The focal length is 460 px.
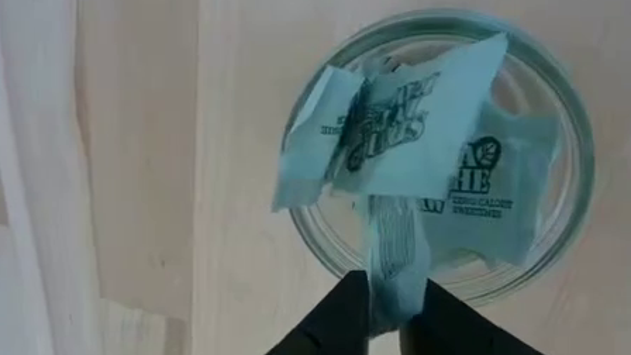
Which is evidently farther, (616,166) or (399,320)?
(616,166)

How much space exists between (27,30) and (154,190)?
0.248ft

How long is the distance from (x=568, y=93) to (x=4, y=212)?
234mm

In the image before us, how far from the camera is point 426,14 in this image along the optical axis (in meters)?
0.138

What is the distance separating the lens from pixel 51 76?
18.2cm

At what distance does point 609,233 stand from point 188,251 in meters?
0.158

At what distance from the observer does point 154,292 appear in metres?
0.202

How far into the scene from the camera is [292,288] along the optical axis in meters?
0.183

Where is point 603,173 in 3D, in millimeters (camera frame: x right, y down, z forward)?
(92, -1, 142)

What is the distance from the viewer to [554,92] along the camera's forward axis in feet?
0.448

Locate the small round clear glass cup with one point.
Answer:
(548, 131)

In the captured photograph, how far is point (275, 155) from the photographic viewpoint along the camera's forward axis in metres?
0.169

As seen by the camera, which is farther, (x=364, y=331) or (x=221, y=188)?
(x=221, y=188)

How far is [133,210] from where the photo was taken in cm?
19.2

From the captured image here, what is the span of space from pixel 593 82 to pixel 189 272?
164 millimetres

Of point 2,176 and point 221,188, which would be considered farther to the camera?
point 2,176

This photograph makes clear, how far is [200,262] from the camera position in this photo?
0.191 m

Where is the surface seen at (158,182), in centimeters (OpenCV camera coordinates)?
(-6.3, 0.2, 18.4)
